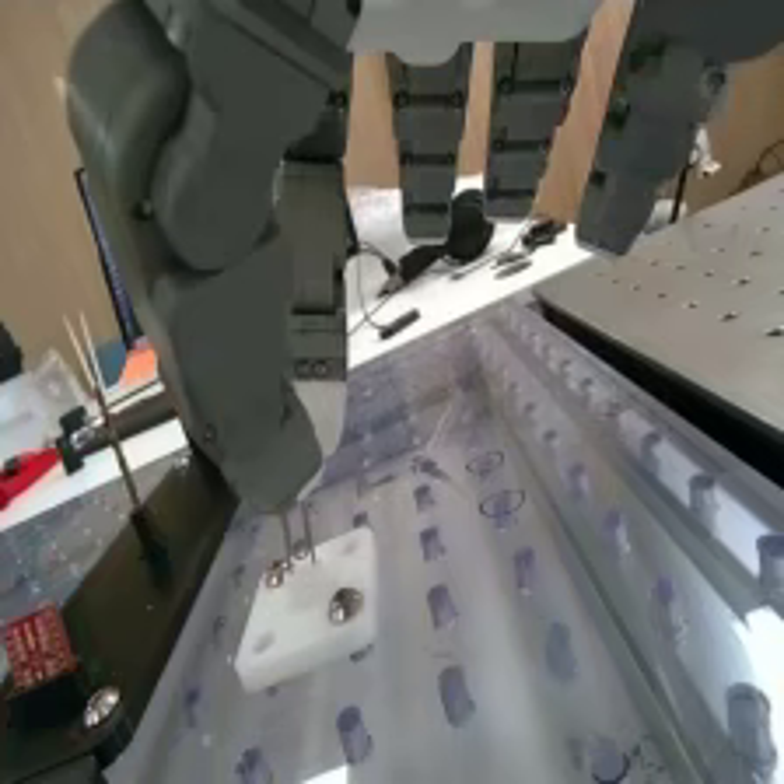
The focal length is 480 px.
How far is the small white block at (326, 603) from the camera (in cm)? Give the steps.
Real size ≈ 4.1 cm
Edge pixels: (242, 640), (377, 582)
Size in the image = √((377 − 242)² + (640 − 582)²) = 147 px
Distance from the camera = focal length × real size / size in the image = 480 × 4.1 / 147 = 13.4 cm
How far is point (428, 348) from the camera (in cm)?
32.6
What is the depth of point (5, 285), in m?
2.653
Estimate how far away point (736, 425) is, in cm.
15.2
